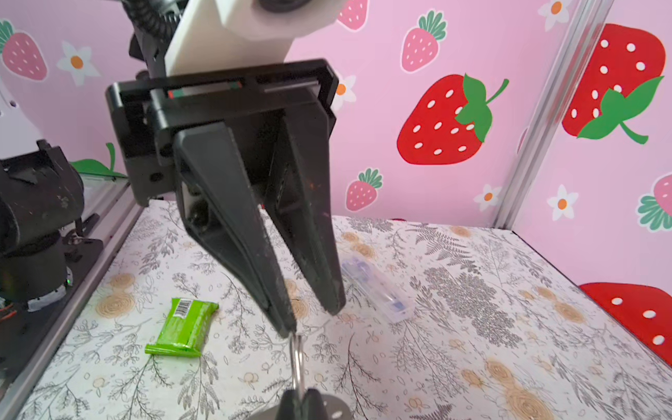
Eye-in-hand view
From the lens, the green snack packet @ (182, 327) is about 34.5 cm away.
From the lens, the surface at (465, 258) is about 62.3 cm away.
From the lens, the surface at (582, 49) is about 66.5 cm away.
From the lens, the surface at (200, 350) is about 33.6 cm away.
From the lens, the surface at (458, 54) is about 65.1 cm away.
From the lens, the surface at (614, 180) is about 60.8 cm away.
